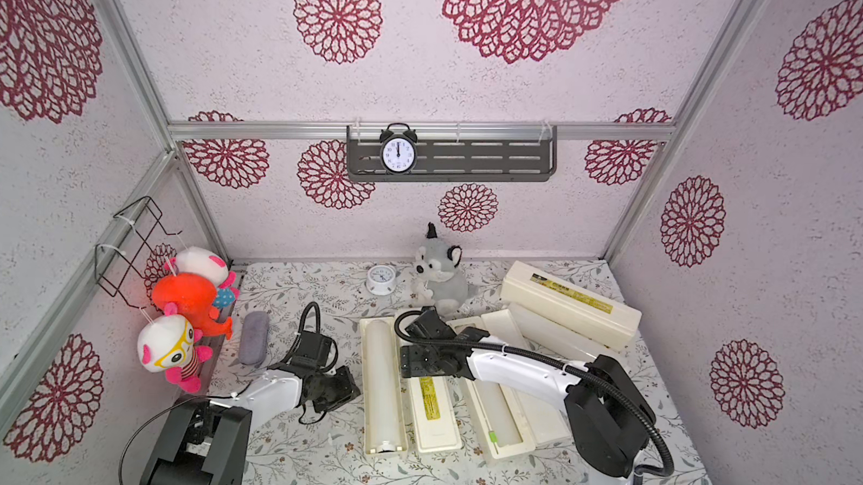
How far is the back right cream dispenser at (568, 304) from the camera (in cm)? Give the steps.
Physical span ~ 10.5 cm
Opposite edges: (561, 323), (576, 285)
Span in pixels = sqrt((576 - 561)**2 + (323 - 285)**2) = 41 px
Focal length ~ 400 px
Distance from the camera = focal length * physical span / span in pixels = 400 * 10.5 / 41 = 102.4 cm
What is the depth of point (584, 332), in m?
1.030
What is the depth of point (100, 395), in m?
0.763
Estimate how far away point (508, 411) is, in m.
0.856
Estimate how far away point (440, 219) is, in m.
1.181
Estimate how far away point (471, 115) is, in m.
0.942
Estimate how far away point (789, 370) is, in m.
0.705
